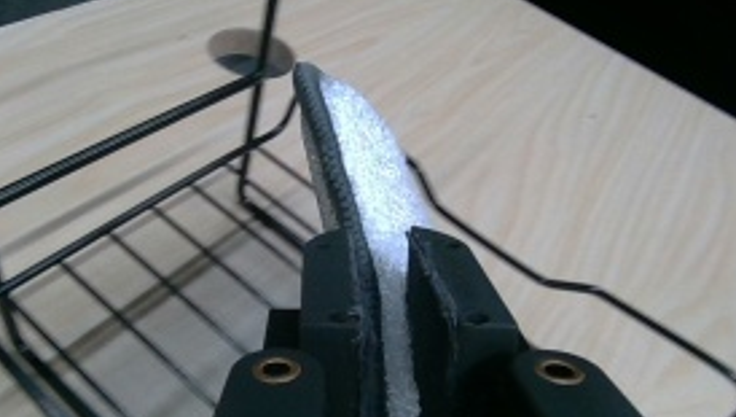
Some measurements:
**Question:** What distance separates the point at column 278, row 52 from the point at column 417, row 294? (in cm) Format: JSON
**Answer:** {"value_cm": 27.4}

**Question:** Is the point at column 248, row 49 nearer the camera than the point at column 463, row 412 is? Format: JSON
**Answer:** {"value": false}

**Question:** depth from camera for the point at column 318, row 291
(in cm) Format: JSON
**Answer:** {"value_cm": 8.6}

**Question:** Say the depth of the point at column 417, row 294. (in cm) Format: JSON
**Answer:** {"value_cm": 9.5}

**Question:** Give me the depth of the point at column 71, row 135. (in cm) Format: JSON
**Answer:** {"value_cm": 24.9}

